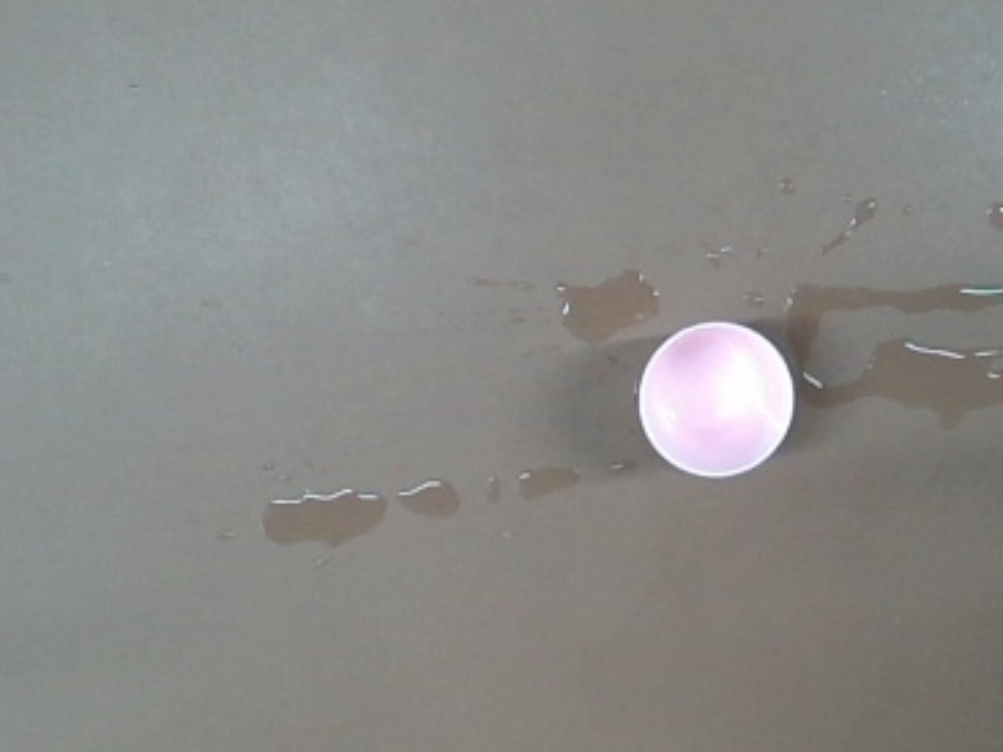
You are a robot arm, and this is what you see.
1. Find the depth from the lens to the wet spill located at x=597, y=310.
Roughly 59.8 cm.
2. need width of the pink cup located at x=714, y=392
Roughly 7.8 cm.
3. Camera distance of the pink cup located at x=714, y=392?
Roughly 54.2 cm.
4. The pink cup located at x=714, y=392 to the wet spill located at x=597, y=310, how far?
Roughly 9.7 cm.
